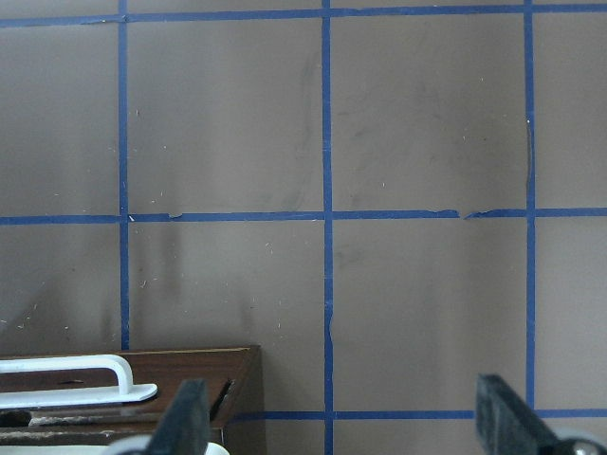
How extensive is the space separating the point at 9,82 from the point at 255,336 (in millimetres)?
425

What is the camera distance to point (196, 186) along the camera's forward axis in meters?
0.524

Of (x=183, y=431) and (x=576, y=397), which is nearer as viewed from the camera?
(x=183, y=431)

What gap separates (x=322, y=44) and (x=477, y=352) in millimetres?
406

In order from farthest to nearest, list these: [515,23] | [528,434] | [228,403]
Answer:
[515,23]
[228,403]
[528,434]

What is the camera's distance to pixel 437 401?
1.713 feet

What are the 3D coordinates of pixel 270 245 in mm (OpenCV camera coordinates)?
(-40, 19, 523)

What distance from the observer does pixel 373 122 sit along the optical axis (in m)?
0.517

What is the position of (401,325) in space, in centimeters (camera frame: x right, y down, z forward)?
(11.5, 11.4, 52.1)

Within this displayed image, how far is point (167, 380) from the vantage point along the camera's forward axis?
44.0cm

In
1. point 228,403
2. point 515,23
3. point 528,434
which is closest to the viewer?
point 528,434

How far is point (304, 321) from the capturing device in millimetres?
524

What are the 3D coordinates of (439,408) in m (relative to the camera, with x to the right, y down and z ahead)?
(0.160, 0.213, 0.522)

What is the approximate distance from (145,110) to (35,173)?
0.154 m

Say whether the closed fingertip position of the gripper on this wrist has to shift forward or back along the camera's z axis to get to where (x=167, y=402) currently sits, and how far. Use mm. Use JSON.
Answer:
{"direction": "forward", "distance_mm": 228}

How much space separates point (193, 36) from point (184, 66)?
3.7cm

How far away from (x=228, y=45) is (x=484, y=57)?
0.985ft

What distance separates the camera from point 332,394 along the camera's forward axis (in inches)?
20.66

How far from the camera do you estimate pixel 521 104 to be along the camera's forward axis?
0.513 meters

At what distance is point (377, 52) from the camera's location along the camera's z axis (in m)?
0.515

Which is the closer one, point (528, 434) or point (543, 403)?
point (528, 434)

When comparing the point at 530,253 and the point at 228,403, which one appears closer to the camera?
the point at 228,403

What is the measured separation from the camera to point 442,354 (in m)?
0.521

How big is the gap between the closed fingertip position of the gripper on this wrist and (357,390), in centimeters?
39.1

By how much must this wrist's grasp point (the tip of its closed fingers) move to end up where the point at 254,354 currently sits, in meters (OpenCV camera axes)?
(-0.070, 0.086, 0.345)

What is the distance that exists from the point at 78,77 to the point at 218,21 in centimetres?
18.1

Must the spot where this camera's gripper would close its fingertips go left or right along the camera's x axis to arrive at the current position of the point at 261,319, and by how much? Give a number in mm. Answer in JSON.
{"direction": "left", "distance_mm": 64}
